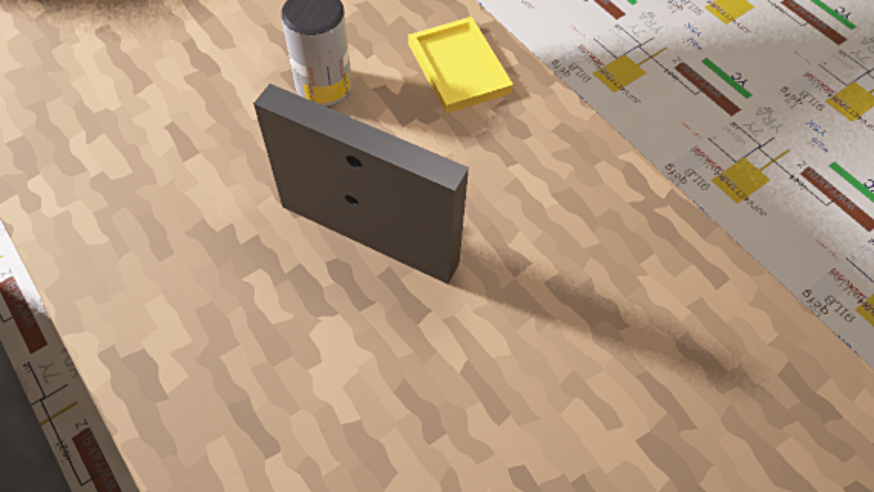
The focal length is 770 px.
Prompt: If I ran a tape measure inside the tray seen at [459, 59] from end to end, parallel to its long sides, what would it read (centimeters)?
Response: 10

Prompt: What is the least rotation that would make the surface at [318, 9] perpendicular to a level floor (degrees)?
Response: 90

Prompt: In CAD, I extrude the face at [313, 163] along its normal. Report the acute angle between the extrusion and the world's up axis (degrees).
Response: 90

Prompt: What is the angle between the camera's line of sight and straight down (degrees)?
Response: 30

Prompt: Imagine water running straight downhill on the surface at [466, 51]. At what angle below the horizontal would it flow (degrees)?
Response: 0

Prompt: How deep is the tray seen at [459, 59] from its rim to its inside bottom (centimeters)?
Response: 1

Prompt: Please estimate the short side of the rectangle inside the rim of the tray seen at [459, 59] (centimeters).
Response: 7

